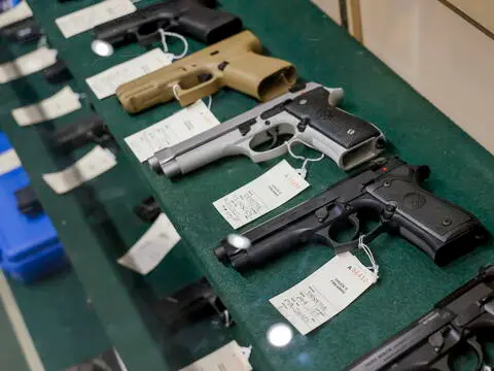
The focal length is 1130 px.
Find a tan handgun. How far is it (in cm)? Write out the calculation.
Position in the image: (211, 76)
Opposite edges: (116, 93), (293, 66)
Span in pixels = sqrt((293 - 116)**2 + (93 - 66)**2) = 179 px
Real span ~ 17.7 cm
Depth = focal length * real span / span in pixels = 1130 * 17.7 / 179 = 111.7 cm
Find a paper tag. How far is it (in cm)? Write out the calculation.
Position in the image: (324, 293)
Opposite edges: (284, 316), (365, 267)
Span in pixels = sqrt((365 - 284)**2 + (316 - 267)**2) = 95 px
Real span ~ 7.8 cm
Depth = focal length * real span / span in pixels = 1130 * 7.8 / 95 = 92.8 cm
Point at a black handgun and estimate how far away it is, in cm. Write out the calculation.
Position in the image: (359, 205)
Opposite edges: (215, 248), (472, 215)
Span in pixels = sqrt((472 - 215)**2 + (248 - 215)**2) = 259 px
Real span ~ 21.8 cm
Depth = focal length * real span / span in pixels = 1130 * 21.8 / 259 = 95.1 cm
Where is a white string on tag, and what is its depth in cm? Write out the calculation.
Position in the image: (371, 259)
Opposite edges: (360, 236), (377, 280)
Span in pixels = sqrt((377 - 360)**2 + (280 - 236)**2) = 47 px
Real span ~ 3.9 cm
Depth = focal length * real span / span in pixels = 1130 * 3.9 / 47 = 93.8 cm
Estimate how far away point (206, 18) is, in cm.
119.3
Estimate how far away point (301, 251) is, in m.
0.968
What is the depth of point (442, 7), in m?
0.993
